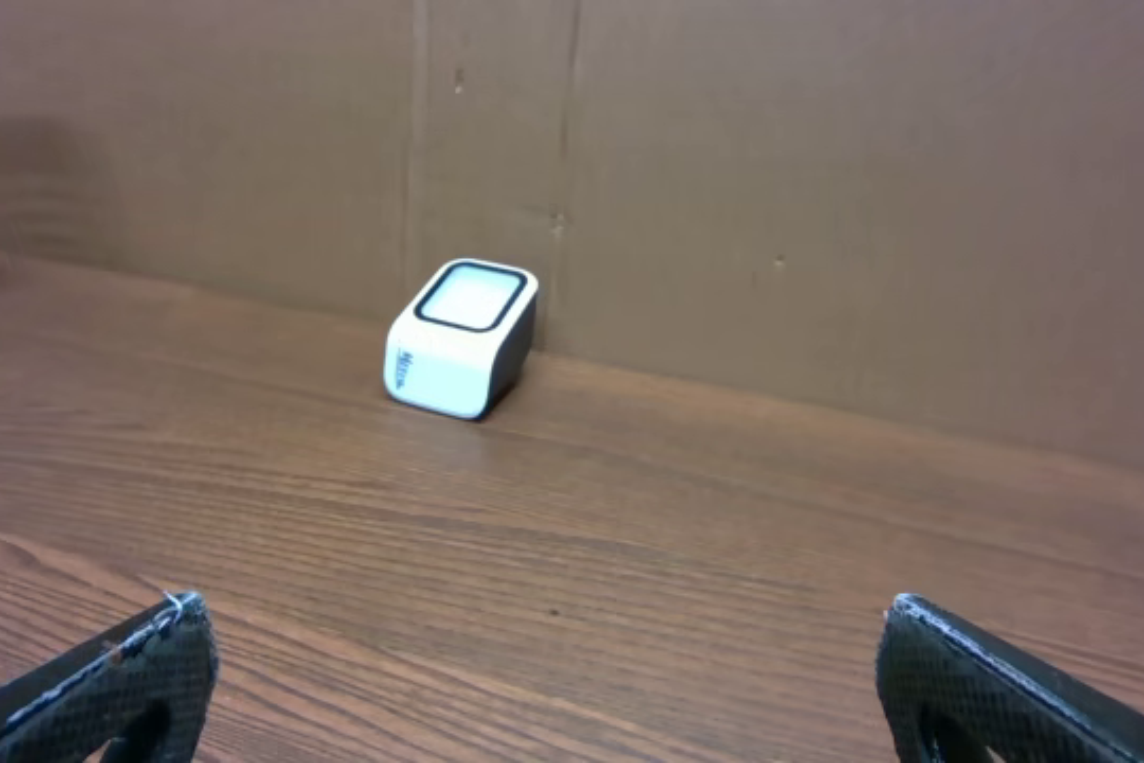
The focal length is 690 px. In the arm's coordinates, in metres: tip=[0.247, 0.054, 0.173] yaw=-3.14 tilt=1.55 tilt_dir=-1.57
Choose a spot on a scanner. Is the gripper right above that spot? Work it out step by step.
Scanner: at (460, 335)
Spot straight below the gripper: below the image
Error right in the image ≈ -0.054 m
Error up in the image ≈ 0.408 m
Image right, in the arm's axes = (cos(yaw), sin(yaw)) = (cos(-3.14), sin(-3.14)) = (-1.000, -0.002)
Image up, in the arm's axes = (-sin(yaw), cos(yaw)) = (0.002, -1.000)
Move = error right · image right + error up · image up = -0.054 · (-1.000, -0.002) + 0.408 · (0.002, -1.000) = (0.055, -0.408) m
Goal = tip + move = (0.247, 0.054) + (0.055, -0.408) = (0.302, -0.354) m
Distance to move = √(0.055² + (-0.408)²) = 0.412 m
Lined up (within 0.02 m)? 0.412 ≥ 0.02, so no
